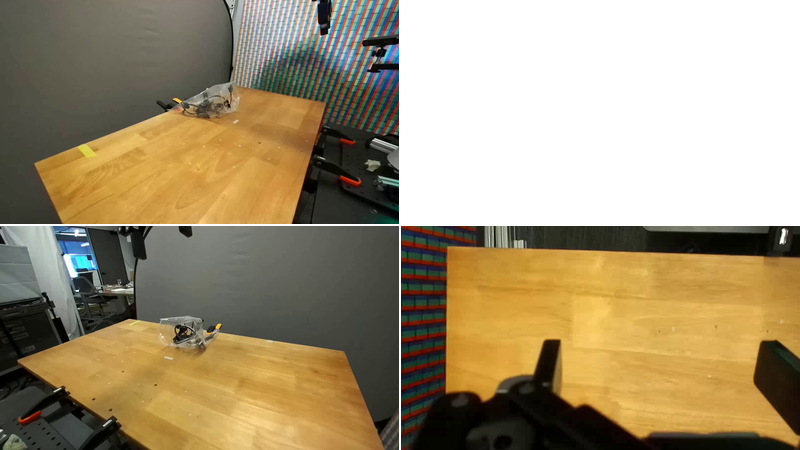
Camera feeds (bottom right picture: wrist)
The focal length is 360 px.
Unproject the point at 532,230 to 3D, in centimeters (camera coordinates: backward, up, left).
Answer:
(-128.9, 38.9, 24.6)

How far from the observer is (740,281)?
48.9 centimetres

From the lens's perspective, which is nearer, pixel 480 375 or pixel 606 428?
pixel 606 428

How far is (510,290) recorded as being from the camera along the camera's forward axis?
0.570 m

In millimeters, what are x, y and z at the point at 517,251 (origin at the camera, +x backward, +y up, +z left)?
(-559, 135, 130)

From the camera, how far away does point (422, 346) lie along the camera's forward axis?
38.58 inches

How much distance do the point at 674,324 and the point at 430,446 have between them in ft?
1.497

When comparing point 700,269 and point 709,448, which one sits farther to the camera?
point 700,269

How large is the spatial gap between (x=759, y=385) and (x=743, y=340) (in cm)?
36.2

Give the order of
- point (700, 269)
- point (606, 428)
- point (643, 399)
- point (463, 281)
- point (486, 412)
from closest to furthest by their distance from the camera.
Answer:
1. point (606, 428)
2. point (486, 412)
3. point (700, 269)
4. point (643, 399)
5. point (463, 281)

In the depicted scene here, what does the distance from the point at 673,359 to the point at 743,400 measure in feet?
0.359

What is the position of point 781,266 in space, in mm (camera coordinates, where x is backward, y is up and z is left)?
(-475, 94, -238)

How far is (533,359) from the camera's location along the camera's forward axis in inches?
22.64

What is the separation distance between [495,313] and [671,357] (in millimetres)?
285

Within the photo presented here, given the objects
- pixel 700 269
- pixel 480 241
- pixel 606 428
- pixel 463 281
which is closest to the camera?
pixel 606 428

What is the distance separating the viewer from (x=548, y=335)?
565 millimetres

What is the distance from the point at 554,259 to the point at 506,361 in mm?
183

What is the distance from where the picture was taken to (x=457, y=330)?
0.599 m

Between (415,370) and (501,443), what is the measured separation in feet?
3.167

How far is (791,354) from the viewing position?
0.143m

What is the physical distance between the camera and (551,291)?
554 millimetres

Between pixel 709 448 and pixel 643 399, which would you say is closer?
pixel 709 448

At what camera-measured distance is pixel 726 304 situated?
1.632ft
